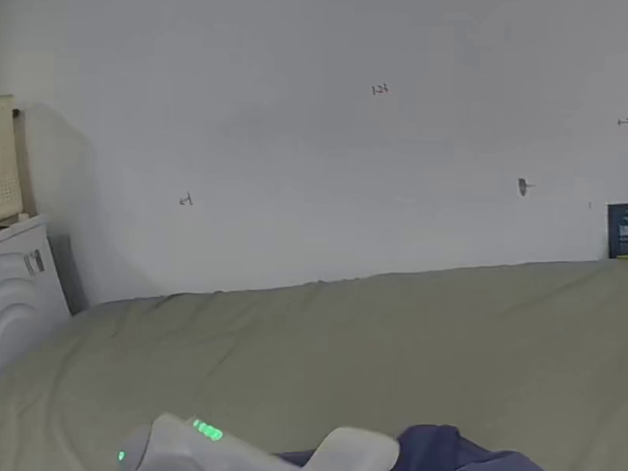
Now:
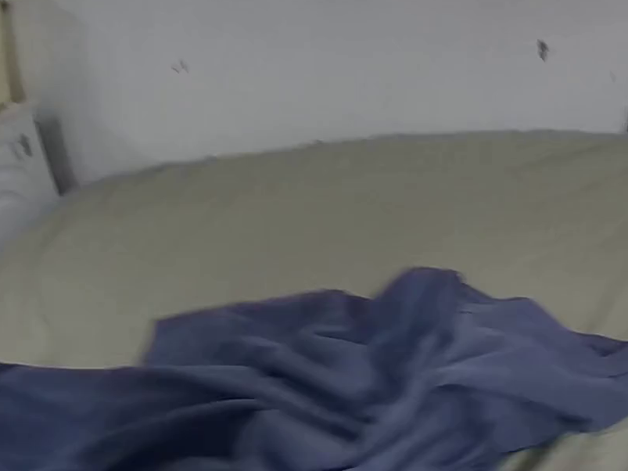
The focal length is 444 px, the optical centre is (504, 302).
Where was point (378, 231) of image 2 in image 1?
[382, 382]
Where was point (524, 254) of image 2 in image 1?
[513, 402]
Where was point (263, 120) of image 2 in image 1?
[267, 256]
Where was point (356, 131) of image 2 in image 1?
[354, 269]
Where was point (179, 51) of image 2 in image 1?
[185, 185]
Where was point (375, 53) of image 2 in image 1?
[369, 196]
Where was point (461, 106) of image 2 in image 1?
[451, 244]
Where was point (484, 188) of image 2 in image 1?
[475, 333]
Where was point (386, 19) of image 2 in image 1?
[378, 164]
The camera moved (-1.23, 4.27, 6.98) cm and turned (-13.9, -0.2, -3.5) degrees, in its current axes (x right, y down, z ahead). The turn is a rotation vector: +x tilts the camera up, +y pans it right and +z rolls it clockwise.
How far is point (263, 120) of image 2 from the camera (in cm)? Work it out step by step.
Match in image 1: (267, 256)
Lens distortion: too large to triangulate
Depth by eye: about 100.8 cm
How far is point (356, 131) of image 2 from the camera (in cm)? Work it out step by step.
Match in image 1: (354, 269)
Lens distortion: too large to triangulate
Depth by eye: about 104.1 cm
